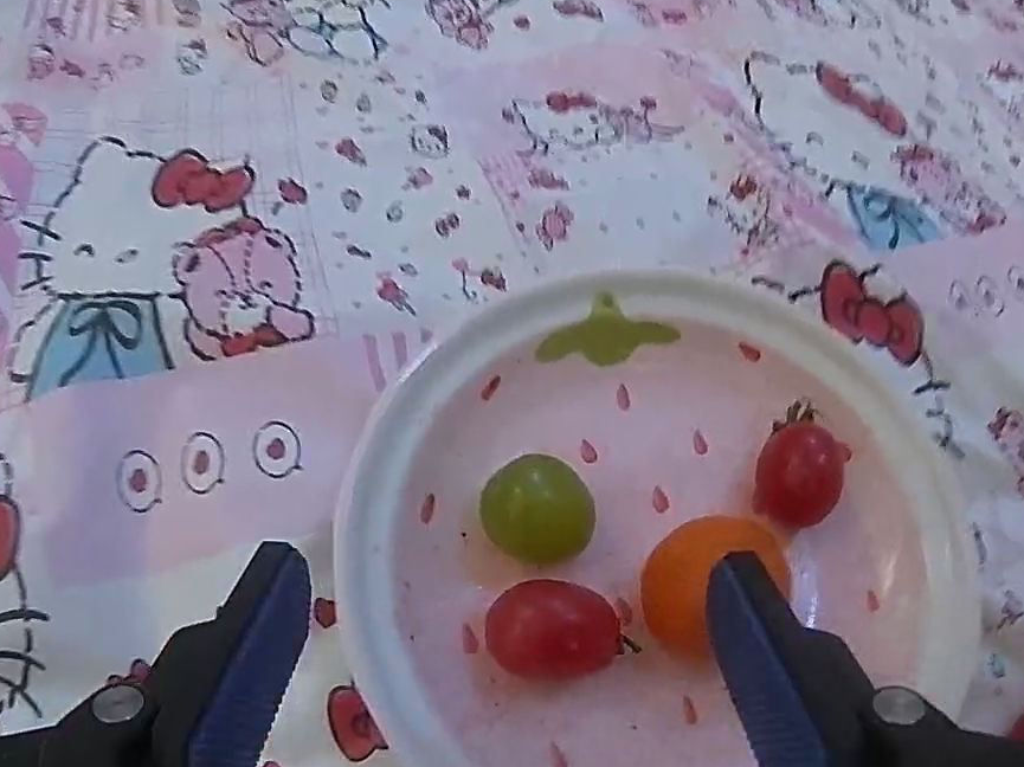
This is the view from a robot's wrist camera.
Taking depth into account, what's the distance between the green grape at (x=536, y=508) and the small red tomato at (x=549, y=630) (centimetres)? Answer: Approx. 3.4 cm
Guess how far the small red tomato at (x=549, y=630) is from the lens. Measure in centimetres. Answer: Approx. 18.2 cm
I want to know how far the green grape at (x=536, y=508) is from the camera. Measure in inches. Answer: Approx. 7.8 in
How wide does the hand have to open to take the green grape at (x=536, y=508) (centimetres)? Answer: Approx. 3.3 cm
